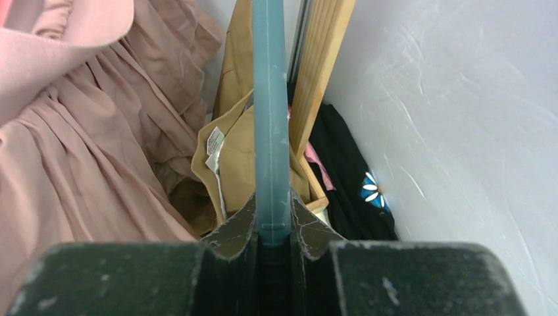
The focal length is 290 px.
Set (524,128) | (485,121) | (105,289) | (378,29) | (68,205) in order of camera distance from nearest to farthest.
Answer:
1. (105,289)
2. (68,205)
3. (524,128)
4. (485,121)
5. (378,29)

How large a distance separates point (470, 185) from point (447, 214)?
0.239ft

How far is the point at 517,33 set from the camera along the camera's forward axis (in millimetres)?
262

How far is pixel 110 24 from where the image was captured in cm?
17.8

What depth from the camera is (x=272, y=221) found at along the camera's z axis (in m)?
0.087

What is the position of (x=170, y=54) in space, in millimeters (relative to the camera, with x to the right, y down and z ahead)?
(-113, -111, 301)

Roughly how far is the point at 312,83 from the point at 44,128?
11.25 inches

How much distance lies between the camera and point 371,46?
44.3cm

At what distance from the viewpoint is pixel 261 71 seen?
0.088m

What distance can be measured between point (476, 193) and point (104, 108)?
0.416 meters

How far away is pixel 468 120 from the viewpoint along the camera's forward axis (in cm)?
33.4

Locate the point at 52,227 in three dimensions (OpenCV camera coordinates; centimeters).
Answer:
(-13.9, 4.2, 17.3)

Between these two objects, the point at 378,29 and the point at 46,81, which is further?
the point at 378,29

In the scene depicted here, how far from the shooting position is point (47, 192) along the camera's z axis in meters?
0.167

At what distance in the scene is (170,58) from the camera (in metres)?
0.302

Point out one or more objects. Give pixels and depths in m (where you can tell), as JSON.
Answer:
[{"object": "tan garment", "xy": [231, 158]}, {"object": "pink skirt", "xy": [79, 165], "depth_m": 0.186}, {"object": "blue-grey hanger bar", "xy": [270, 99]}]

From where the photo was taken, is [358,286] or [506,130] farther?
[506,130]

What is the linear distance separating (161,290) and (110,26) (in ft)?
0.649
